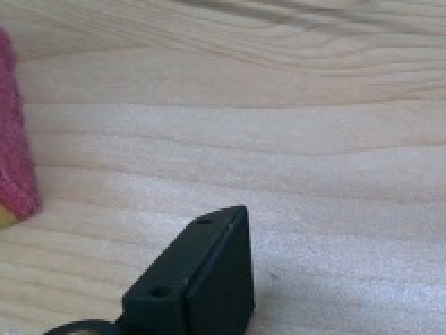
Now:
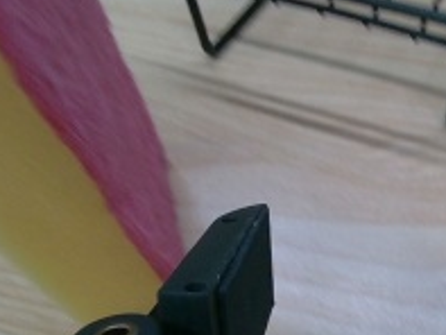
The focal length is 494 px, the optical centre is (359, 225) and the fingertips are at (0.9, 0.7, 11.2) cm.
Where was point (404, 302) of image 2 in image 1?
[308, 193]
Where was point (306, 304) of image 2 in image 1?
[185, 205]
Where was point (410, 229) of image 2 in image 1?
[318, 111]
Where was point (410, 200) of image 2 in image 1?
[318, 78]
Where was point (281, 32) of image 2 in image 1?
out of view
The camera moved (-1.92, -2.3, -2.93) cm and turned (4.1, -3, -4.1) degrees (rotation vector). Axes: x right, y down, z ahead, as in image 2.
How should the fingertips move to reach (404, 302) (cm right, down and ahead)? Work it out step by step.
Match in image 1: (308, 193)
Lens distortion: small
Without the rotation = (308, 193) rotated by (-4.1, 3, 4.1) degrees = (335, 226)
Disparity in y = 226 - 302 = -76 px
Pixels from centre = 226 - 225 = 1 px
Depth = (focal length * move down - pixels from centre * move ahead) / disparity = (494 * (-2.3) - 1 * (-2.93)) / (-76) = (-1136.2 - (-2.93)) / (-76) = -1133.27 / (-76) = 14.9 cm
Right of the camera = (x - centre x) * depth / focal length = (404 - 359) * 14.9 / 494 = 1.4 cm
Down from the camera = (y - centre y) * depth / focal length = (302 - 225) * 14.9 / 494 = 2.3 cm
From the fingertips = (right, down, depth) - fingertips = (1.4, 2.3, 14.9) - (0.9, 0.7, 11.2) = (0.5, 1.6, 3.7) cm
Is that point where the fingertips would close? no
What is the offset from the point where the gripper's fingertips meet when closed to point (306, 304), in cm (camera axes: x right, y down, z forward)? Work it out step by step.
Match in image 1: (185, 205)
Lens distortion: small
Without the rotation = (185, 205) rotated by (-4.1, 3, 4.1) degrees = (214, 229)
Disparity in x = 214 - 306 = -92 px
Pixels from centre = 214 - 359 = -145 px
Depth = (focal length * move right - pixels from centre * move ahead) / disparity = (494 * (-1.92) - (-145) * (-2.93)) / (-92) = (-948.48 - 424.85) / (-92) = -1373.33 / (-92) = 14.9 cm
Right of the camera = (x - centre x) * depth / focal length = (306 - 359) * 14.9 / 494 = -1.6 cm
Down from the camera = (y - centre y) * depth / focal length = (304 - 225) * 14.9 / 494 = 2.4 cm
From the fingertips = (right, down, depth) - fingertips = (-1.6, 2.4, 14.9) - (0.9, 0.7, 11.2) = (-2.5, 1.7, 3.7) cm
Is that point where the fingertips would close? no
